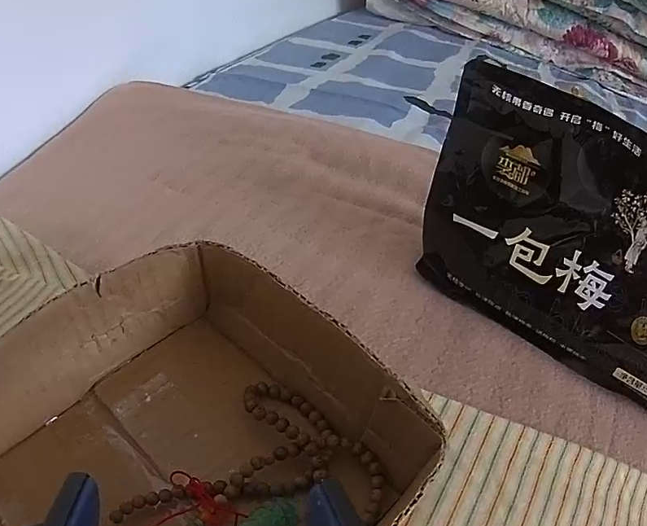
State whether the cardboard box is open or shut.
The cardboard box is open at the top.
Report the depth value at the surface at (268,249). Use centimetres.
35.8 centimeters
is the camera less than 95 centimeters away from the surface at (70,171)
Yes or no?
yes
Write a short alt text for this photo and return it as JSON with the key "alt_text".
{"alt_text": "A string of brown beads in an open cardboard box on a bed, with a black snack bag nearby"}
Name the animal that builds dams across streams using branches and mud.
The beaver
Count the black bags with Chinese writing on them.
One bag
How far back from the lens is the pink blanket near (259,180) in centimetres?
42.4 centimeters
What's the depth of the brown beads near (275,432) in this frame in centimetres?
23.5 centimeters
